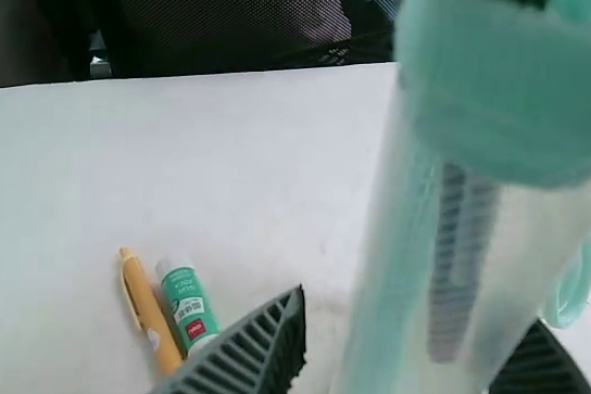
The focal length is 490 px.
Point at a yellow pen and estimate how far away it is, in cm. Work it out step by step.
Location: (147, 309)
Endpoints: (134, 316), (159, 305)
Apparent size = √((159 - 134)² + (316 - 305)²) = 27 px
True size ≈ 1.6 cm
Distance = focal length × true size / apparent size = 490 × 1.6 / 27 = 29.0 cm
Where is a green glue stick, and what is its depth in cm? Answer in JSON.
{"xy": [188, 307], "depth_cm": 26.0}
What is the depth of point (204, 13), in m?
0.615
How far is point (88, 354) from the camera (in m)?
0.259
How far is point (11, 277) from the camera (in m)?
0.298
